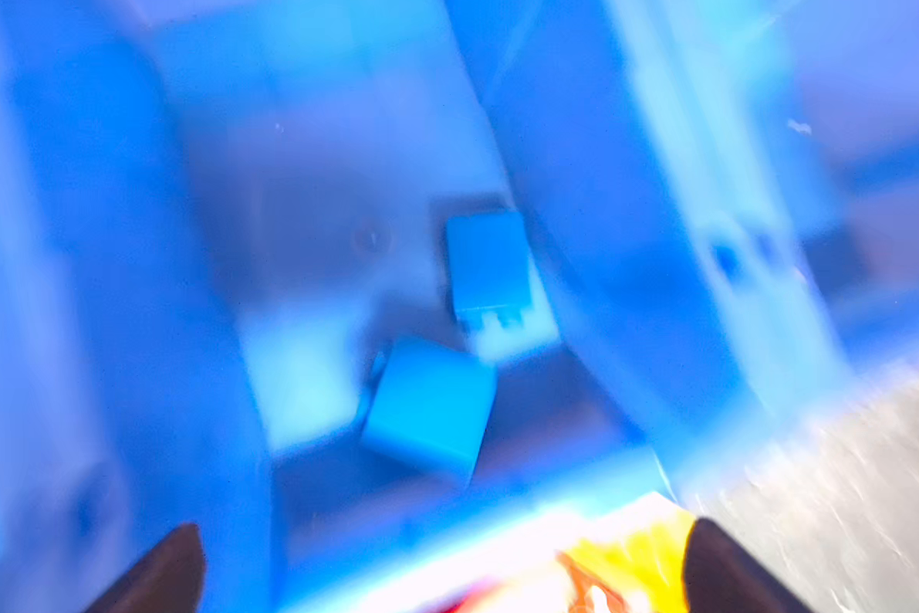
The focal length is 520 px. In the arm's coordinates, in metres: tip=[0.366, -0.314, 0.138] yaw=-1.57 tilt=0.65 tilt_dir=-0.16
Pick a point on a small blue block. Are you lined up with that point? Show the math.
Small blue block: at (435, 391)
Where the gripper would land if lowered vertically: (412, 453)
Gap right in the image ≈ 0.008 m
Gap up in the image ≈ 0.019 m
Image right, in the arm's axes = (cos(yaw), sin(yaw)) = (cos(-1.57), sin(-1.57)) = (0.001, -1.000)
Image up, in the arm's axes = (-sin(yaw), cos(yaw)) = (1.000, 0.001)
Move = gap right · image right + gap up · image up = 0.008 · (0.001, -1.000) + 0.019 · (1.000, 0.001) = (0.019, -0.008) m
Target = tip + move = (0.366, -0.314) + (0.019, -0.008) = (0.385, -0.322) m
Distance to move = √(0.019² + (-0.008)²) = 0.021 m
Lined up (within 0.02 m)? 0.021 ≥ 0.02, so no
